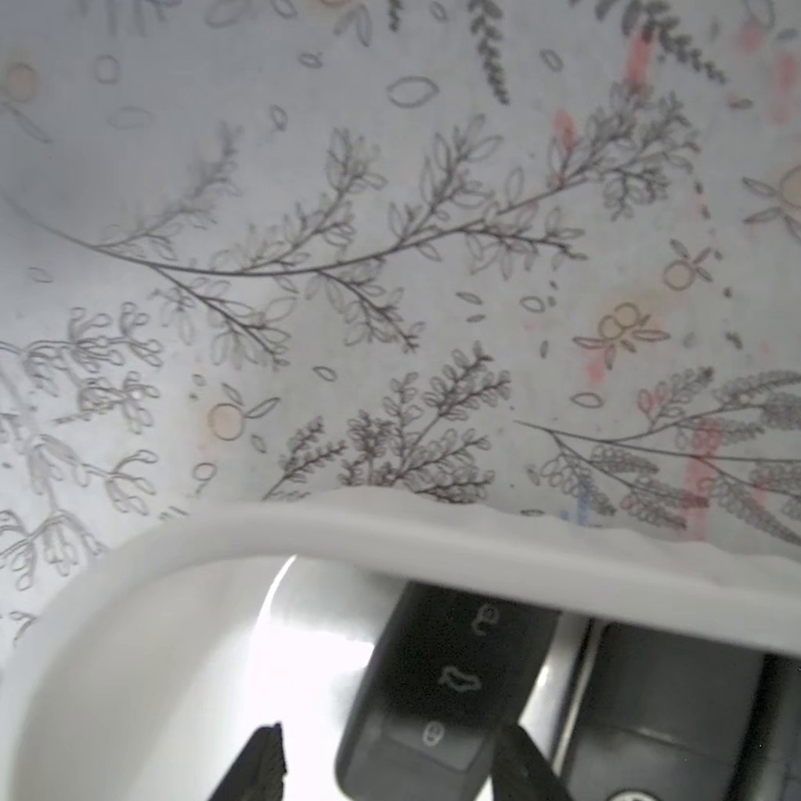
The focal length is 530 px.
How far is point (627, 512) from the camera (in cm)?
12.3
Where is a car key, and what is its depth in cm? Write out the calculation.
Pixel: (669, 698)
Endpoints: (571, 734), (729, 780)
Span in the image = √((729 - 571)² + (780 - 734)²) = 165 px
Actual span ≈ 3.3 cm
Depth = focal length · actual span / span in the image = 530 · 3.3 / 165 = 10.6 cm
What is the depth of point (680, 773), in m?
0.110
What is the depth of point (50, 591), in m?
0.148
